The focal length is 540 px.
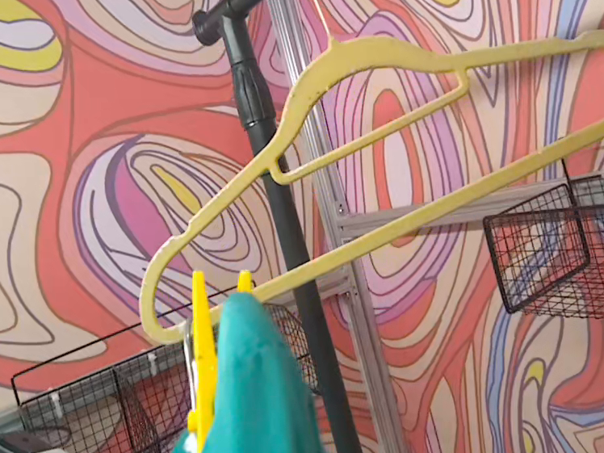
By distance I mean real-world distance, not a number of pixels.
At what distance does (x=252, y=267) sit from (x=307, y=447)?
0.790 metres

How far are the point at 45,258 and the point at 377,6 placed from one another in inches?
22.33

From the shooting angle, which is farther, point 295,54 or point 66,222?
point 295,54

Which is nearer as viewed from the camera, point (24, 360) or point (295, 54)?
point (24, 360)

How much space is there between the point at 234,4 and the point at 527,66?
0.369 metres

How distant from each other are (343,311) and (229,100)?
382 millimetres

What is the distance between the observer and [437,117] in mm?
752

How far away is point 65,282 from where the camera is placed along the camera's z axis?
28.23 inches

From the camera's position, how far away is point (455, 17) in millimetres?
696

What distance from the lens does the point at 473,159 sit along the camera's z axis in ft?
2.363

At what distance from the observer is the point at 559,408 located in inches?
27.94

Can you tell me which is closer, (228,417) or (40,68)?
(228,417)

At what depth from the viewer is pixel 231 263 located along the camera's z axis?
2.772 feet

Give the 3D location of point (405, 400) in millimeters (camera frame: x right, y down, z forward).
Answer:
(177, 280, 942)

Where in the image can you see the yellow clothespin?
[203, 358]

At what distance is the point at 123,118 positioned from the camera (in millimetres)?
776

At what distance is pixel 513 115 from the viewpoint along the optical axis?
662 millimetres

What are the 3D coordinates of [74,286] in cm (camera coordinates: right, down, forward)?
(-30.6, 7.4, 72.3)
